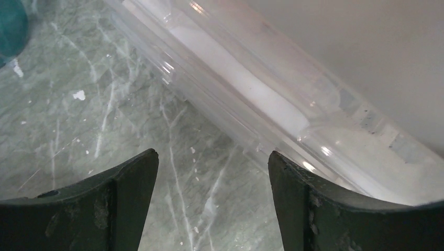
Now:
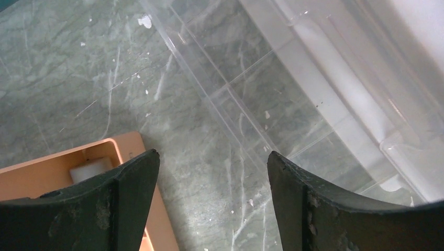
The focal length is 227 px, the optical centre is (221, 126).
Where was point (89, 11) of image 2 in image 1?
[28, 95]
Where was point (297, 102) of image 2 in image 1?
[214, 135]
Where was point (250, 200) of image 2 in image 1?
[195, 227]
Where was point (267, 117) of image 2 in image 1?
[193, 152]
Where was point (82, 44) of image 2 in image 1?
[23, 122]
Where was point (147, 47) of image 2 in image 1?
[84, 115]
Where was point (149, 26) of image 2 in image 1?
[83, 98]
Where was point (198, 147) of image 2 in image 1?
hidden
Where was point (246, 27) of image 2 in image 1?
[163, 86]
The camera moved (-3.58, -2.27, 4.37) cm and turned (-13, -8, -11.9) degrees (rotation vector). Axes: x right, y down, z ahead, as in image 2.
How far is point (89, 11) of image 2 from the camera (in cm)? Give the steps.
Match in image 1: (28, 95)
Lens distortion: small
With the camera's turn undone = (28, 95) rotated by (13, 8, 11.9) degrees = (80, 10)
Parallax in x = 80 - 89 = -9 px, too small to triangulate
Depth by eye ≈ 20.3 cm
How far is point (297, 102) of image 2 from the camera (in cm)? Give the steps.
Match in image 1: (214, 135)
Lens distortion: small
With the camera's turn undone = (214, 135) rotated by (13, 8, 11.9) degrees = (250, 85)
Parallax in x = 250 - 297 = -47 px
Pixels from centre = 250 - 221 = 29 px
Depth = (focal length * move right - pixels from centre * move ahead) / parallax = (227 * (-3.58) - 29 * 4.37) / (-47) = (-812.66 - 126.73) / (-47) = -939.39 / (-47) = 20.0 cm
